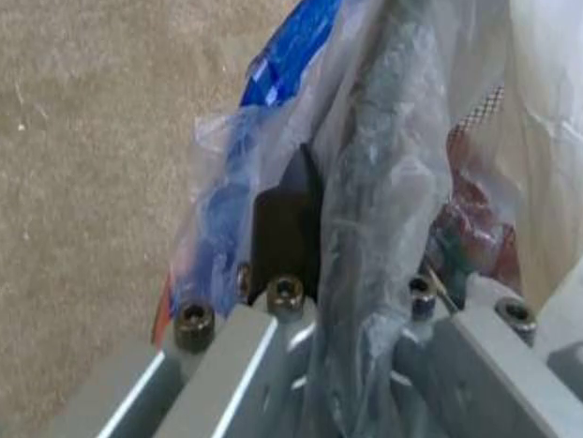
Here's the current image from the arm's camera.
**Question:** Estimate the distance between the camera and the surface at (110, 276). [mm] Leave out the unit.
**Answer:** 486

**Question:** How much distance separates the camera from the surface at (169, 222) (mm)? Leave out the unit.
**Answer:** 524

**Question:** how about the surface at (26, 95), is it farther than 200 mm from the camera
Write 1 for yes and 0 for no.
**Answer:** 1

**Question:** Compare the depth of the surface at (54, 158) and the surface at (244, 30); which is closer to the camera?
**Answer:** surface at (54, 158)

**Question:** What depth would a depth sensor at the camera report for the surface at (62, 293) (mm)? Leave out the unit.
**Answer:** 466

